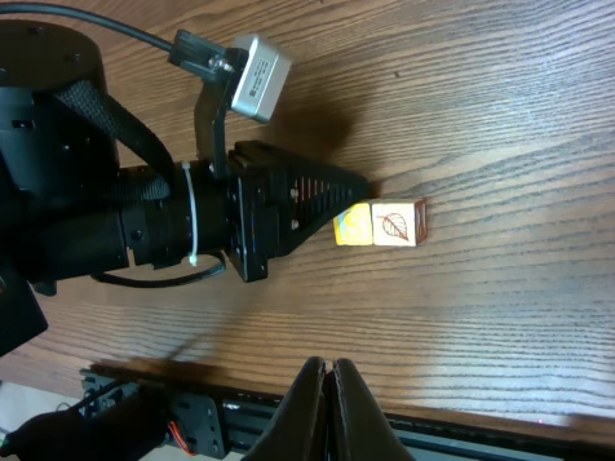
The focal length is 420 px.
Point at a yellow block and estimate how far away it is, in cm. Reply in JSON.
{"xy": [352, 222], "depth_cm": 30.4}
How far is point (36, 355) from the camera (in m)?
0.638
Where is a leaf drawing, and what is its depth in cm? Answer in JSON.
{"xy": [396, 227], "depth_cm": 28.8}
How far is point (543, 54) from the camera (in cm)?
25.5
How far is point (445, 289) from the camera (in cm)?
31.0
